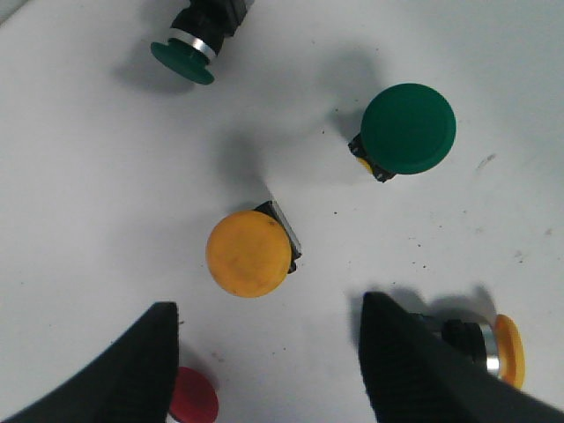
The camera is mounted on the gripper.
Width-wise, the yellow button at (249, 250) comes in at 1.5 inches.
